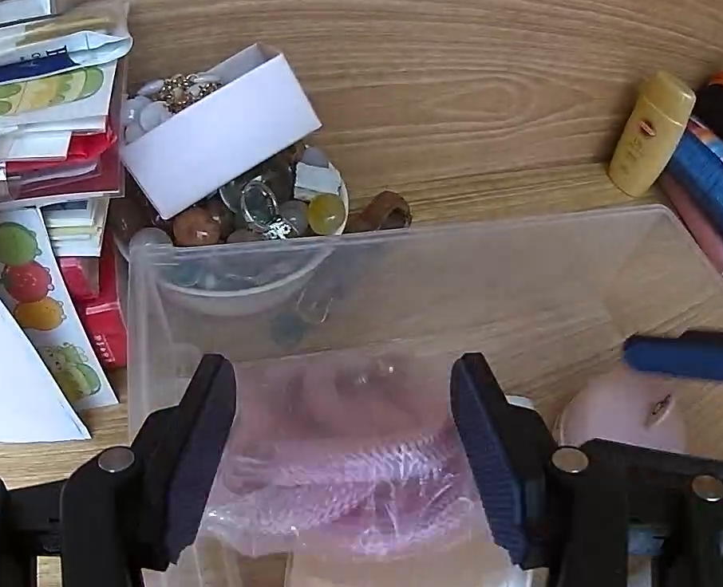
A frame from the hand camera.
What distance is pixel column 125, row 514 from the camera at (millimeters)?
68 millimeters.

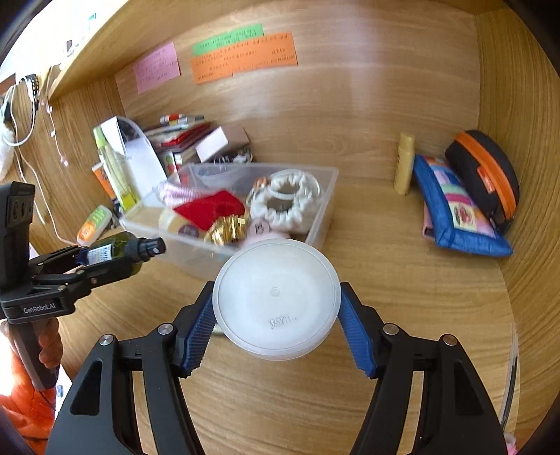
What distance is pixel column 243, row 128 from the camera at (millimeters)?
383 millimeters.

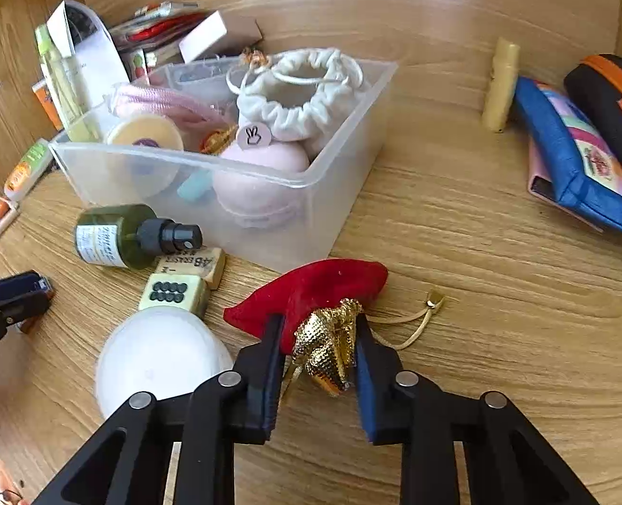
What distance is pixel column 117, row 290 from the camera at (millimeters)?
166 millimeters.

